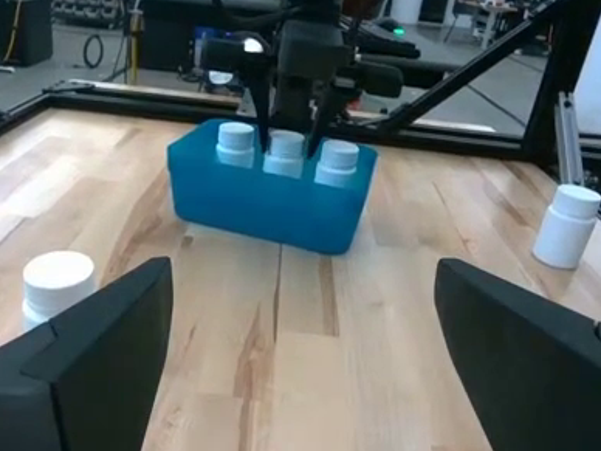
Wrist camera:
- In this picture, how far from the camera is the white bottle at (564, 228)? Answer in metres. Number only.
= 0.471
